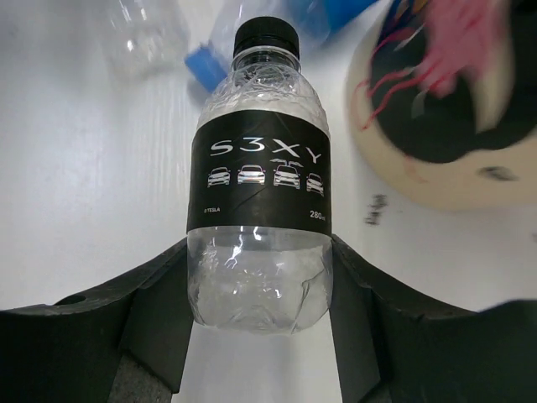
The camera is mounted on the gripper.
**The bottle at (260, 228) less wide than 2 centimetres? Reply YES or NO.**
NO

